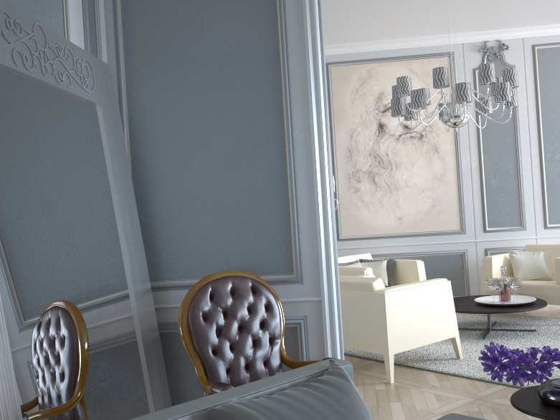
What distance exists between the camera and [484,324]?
542cm

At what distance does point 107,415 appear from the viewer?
226 centimetres

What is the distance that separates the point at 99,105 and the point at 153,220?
1.98 feet

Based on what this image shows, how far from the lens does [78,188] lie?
7.74 feet

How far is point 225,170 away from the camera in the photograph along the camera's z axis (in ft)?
9.74

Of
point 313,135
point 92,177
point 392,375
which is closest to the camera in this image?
point 92,177

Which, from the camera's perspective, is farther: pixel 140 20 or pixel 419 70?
pixel 419 70

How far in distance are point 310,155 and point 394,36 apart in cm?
383

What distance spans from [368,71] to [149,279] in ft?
14.0

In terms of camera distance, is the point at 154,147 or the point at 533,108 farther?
the point at 533,108

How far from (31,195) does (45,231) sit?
0.13m

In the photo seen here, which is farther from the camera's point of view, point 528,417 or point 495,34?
point 495,34

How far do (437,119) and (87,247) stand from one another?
481cm

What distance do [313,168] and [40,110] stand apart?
48.6 inches

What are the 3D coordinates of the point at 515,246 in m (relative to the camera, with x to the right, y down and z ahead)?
(2.36, 0.36, 6.35)

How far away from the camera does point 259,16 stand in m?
2.95

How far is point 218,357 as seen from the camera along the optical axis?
102 inches

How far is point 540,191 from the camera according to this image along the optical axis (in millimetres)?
6321

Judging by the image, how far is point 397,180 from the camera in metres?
6.47

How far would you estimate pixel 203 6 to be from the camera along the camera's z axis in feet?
9.77

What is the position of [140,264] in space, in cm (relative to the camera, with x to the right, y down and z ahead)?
(-62, 24, 283)

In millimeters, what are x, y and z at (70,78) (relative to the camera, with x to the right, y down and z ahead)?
(-800, -503, 2427)

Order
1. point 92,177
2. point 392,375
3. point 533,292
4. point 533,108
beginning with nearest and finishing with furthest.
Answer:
point 92,177 < point 392,375 < point 533,292 < point 533,108
